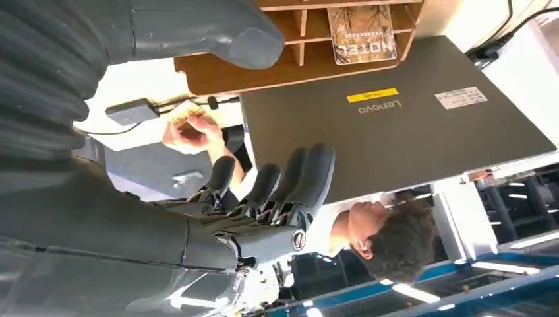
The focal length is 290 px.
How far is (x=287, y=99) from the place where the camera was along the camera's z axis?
409 millimetres

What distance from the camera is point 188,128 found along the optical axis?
52.9 centimetres

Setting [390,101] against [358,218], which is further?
[358,218]

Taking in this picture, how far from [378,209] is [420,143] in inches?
20.83

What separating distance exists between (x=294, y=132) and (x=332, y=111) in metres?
0.065

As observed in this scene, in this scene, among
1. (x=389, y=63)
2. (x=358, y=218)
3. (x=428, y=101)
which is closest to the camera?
(x=389, y=63)

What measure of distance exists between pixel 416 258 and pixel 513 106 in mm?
494

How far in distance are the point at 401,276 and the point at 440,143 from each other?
55.1cm

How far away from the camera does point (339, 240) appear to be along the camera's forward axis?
89.7cm

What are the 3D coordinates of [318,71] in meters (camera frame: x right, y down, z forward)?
(0.032, -0.076, 0.244)

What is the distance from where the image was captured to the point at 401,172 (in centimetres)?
33.3

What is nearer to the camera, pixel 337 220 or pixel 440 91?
pixel 440 91

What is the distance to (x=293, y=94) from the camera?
0.414 metres

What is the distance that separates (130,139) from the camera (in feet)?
1.965

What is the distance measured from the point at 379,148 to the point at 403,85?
130 mm

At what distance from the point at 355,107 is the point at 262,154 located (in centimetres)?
14.9

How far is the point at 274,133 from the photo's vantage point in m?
0.375

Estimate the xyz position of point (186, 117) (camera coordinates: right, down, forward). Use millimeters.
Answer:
(-175, -79, 530)

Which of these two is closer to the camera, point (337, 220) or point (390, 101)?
point (390, 101)

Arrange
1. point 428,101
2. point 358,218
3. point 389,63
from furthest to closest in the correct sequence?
point 358,218 > point 428,101 > point 389,63

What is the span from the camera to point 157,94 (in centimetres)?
48.6

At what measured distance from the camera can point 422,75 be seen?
0.431 metres

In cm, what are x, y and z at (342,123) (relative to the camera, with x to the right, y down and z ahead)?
(8.3, -4.9, 38.0)
